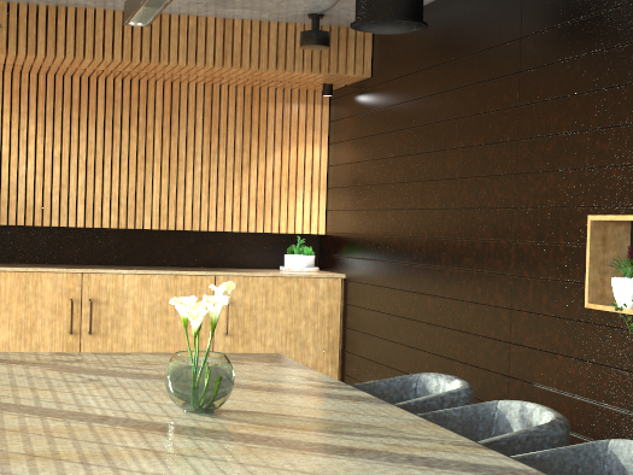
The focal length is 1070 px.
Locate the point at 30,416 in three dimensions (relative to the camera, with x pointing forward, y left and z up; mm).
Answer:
(4146, 1129, -710)

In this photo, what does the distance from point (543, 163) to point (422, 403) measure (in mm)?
2087

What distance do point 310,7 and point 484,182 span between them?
89.3 inches

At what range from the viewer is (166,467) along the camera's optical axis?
3.41 meters

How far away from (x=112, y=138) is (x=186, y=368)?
6273mm

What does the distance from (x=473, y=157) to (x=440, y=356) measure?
153 centimetres

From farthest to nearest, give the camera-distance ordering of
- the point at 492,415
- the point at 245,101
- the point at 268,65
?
the point at 245,101 → the point at 268,65 → the point at 492,415

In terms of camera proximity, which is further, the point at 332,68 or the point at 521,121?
the point at 332,68

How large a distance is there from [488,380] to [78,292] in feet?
12.7

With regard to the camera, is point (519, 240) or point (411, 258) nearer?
point (519, 240)

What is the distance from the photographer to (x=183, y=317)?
14.5ft

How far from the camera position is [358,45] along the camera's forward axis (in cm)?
959

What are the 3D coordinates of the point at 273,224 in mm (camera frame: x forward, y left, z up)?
(10552, 431, 125)

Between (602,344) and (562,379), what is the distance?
471 millimetres

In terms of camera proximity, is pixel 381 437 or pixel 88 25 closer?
pixel 381 437

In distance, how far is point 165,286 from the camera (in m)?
9.63

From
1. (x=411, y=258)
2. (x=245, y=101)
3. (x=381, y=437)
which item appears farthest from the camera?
(x=245, y=101)

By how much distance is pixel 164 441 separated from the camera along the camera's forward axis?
12.4 feet

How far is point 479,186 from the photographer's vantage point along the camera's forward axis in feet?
24.9

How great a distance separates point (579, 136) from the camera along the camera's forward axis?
6413 millimetres

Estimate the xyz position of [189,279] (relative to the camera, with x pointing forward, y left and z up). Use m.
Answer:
(9.69, 1.15, -0.38)

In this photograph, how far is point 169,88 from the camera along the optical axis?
1021cm

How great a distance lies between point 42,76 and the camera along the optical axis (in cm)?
983
